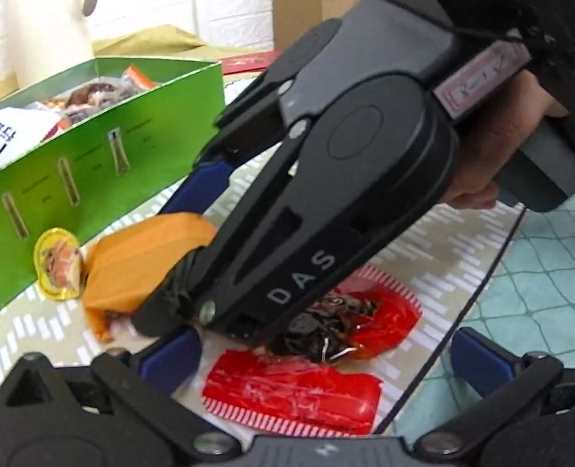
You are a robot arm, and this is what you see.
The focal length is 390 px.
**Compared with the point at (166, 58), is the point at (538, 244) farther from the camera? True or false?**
false

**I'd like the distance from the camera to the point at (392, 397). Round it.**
around 13 centimetres

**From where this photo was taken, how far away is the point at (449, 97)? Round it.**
around 9 centimetres

